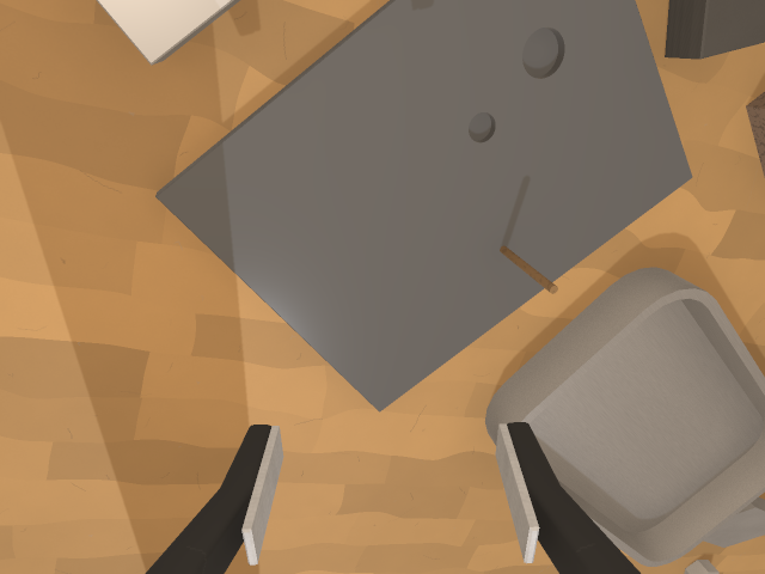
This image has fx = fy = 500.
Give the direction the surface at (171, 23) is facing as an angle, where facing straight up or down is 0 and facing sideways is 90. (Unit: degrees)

Approximately 0 degrees.

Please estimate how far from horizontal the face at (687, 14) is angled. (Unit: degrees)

Approximately 90 degrees.

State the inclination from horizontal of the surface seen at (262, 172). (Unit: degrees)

Approximately 0 degrees.

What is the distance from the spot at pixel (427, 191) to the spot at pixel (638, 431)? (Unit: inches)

Approximately 10 in.

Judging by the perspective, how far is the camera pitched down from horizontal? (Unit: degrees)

Approximately 60 degrees.

